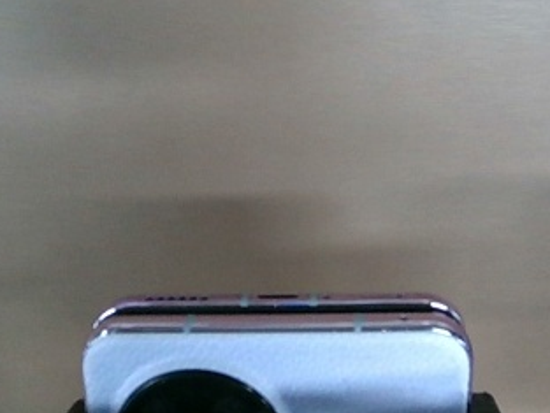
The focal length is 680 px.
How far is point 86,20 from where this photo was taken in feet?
0.71

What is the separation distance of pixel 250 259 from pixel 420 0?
10.3cm

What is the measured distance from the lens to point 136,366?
0.13 meters

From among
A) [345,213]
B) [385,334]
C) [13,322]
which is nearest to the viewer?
[385,334]

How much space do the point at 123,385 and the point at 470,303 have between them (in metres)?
0.14

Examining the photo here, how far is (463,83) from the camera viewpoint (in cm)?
21.4

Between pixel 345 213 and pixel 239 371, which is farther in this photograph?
pixel 345 213

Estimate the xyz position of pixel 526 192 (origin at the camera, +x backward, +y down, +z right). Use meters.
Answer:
(-0.223, -0.005, 0.085)

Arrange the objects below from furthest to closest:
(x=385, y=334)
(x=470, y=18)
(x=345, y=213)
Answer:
(x=345, y=213) > (x=470, y=18) > (x=385, y=334)

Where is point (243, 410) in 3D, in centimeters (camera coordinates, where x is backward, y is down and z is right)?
(-12.7, 3.7, -0.5)

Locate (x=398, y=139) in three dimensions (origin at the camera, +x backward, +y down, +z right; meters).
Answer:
(-0.221, -0.022, 0.041)

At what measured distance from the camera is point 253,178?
22.9 cm

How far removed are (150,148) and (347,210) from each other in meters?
0.07

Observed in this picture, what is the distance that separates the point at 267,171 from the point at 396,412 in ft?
0.38

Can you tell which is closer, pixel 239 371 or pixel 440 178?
pixel 239 371

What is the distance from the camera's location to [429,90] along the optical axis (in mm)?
216

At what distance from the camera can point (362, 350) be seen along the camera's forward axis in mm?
124

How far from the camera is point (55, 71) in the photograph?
0.732 ft

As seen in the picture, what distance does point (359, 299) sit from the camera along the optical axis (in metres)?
0.13

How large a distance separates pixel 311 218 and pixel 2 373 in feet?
0.42

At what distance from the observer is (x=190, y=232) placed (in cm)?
23.7

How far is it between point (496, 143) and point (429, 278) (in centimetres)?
5.2

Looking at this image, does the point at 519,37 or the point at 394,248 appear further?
the point at 394,248
